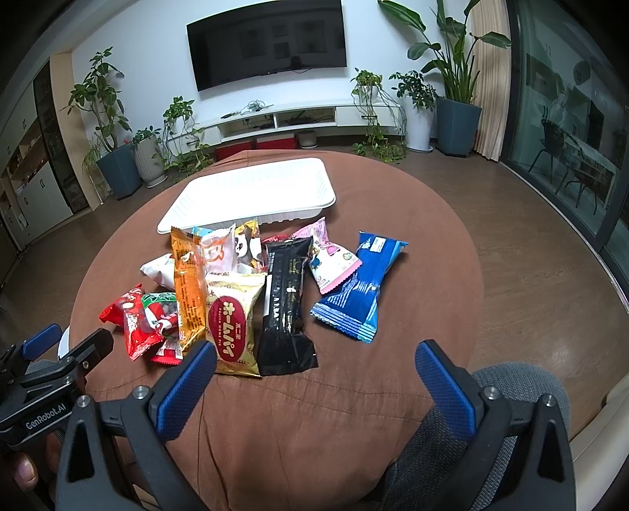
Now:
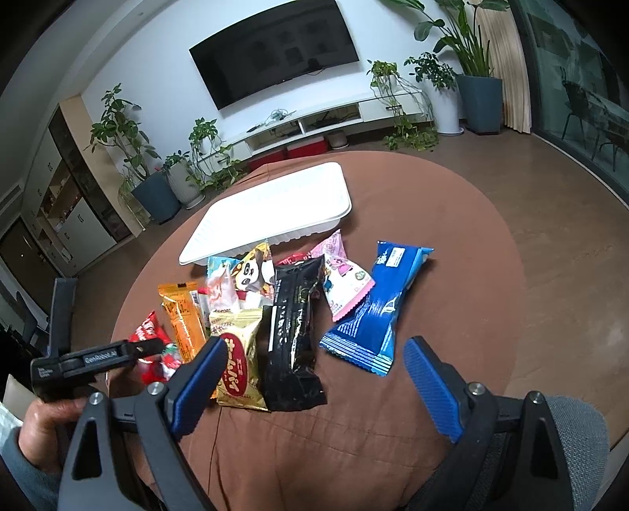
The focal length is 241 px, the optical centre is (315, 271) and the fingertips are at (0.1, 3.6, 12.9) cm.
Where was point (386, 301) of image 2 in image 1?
[371, 280]
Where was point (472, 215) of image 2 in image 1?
[440, 222]
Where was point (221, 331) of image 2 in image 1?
[220, 294]
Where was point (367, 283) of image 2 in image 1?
[354, 263]
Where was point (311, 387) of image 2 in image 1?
[305, 350]
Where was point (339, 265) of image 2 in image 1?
[327, 246]
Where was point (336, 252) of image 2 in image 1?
[321, 236]
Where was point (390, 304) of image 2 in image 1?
[374, 283]
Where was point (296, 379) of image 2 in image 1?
[291, 343]
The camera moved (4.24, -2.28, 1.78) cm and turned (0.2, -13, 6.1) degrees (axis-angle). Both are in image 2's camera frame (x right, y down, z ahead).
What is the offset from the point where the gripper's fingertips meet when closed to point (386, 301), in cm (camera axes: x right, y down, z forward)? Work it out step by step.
Match in image 1: (371, 280)
Lens distortion: small
Without the rotation = (371, 280) rotated by (-0.2, 13, -6.1) degrees = (434, 272)
Shift in x = 434 − 386 = 48 px
Pixels from centre = 434 − 315 = 119 px
Depth = (focal length × move right − pixels from centre × move ahead) / shift = (241 × 4.24 − 119 × 1.78) / 48 = (1021.84 − 211.82) / 48 = 810.02 / 48 = 16.9 cm
Right of the camera ≈ 5.1 cm
Down from the camera ≈ 2.2 cm
From the fingertips = (right, down, depth) − fingertips = (5.1, 2.2, 16.9) − (0.1, 3.6, 12.9) = (5.0, -1.4, 4.0) cm
Is that point where the fingertips would close? no
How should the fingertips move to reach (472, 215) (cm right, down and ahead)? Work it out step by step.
Match in image 1: (440, 222)
Lens distortion: too large to triangulate
Depth ≈ 23.3 cm
Right of the camera ≈ 18.3 cm
Down from the camera ≈ -6.5 cm
From the fingertips = (right, down, depth) − fingertips = (18.3, -6.5, 23.3) − (0.1, 3.6, 12.9) = (18.2, -10.1, 10.4) cm
Is that point where the fingertips would close? no
